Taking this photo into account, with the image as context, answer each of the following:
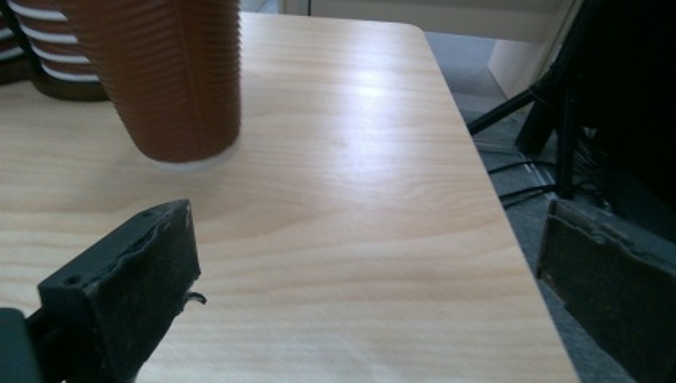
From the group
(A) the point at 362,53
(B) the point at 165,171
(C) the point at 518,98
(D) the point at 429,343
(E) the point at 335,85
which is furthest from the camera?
(C) the point at 518,98

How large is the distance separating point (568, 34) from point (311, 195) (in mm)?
1314

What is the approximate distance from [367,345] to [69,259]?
0.134 metres

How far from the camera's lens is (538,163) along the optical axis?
1.322m

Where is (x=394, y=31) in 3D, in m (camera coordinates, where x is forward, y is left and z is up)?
(0.422, -0.070, 0.195)

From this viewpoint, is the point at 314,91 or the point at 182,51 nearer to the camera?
the point at 182,51

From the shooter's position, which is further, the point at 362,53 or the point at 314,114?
the point at 362,53

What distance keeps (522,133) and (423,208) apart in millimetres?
1385

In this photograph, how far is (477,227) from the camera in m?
0.183

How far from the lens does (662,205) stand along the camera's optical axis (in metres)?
0.955

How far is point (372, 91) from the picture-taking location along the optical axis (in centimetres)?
29.4

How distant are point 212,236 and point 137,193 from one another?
5.5 cm

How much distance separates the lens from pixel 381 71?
329 millimetres

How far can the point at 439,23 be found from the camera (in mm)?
1459

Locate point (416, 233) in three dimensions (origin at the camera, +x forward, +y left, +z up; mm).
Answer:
(177, -41, -22)

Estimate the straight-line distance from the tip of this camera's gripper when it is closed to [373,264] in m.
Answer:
0.057

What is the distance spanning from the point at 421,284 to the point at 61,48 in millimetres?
277

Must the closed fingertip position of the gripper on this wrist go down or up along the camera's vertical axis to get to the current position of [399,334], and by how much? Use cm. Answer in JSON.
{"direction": "down", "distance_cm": 5.0}

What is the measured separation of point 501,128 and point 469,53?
898 mm

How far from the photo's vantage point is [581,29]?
107.2cm

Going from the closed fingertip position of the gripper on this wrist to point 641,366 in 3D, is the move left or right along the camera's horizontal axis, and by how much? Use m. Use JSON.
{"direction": "right", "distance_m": 0.047}

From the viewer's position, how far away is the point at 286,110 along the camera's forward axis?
0.261m

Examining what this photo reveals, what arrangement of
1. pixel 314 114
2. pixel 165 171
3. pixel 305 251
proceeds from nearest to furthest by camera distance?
pixel 305 251 < pixel 165 171 < pixel 314 114

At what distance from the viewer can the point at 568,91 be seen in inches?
46.21

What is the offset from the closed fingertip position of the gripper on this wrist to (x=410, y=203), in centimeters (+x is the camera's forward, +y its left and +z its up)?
(8.1, -3.2, 0.0)

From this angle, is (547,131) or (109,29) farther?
(547,131)

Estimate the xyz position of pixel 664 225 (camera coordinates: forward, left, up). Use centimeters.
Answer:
(94.7, -89.8, -9.6)
